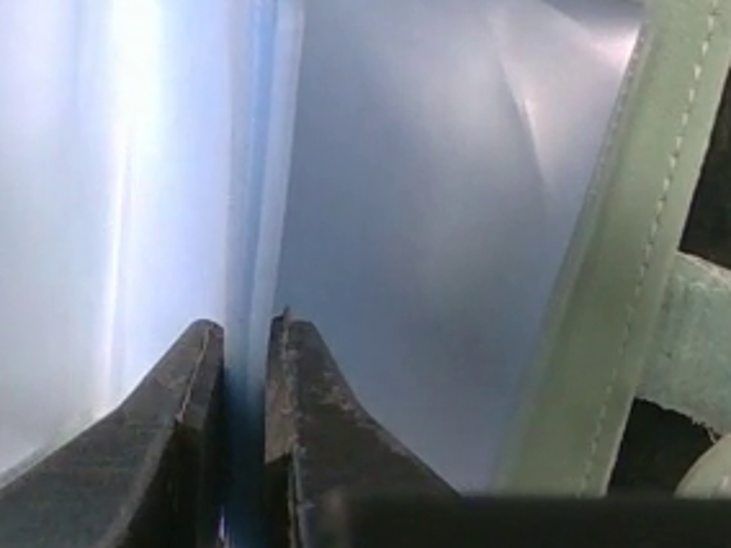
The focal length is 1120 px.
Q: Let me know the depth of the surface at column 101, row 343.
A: about 6.8 in
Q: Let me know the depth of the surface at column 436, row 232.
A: about 5.7 in
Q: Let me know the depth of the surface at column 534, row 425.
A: about 6.2 in
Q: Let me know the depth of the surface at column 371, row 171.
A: about 5.7 in
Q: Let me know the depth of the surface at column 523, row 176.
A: about 5.7 in
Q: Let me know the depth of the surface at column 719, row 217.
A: about 5.8 in
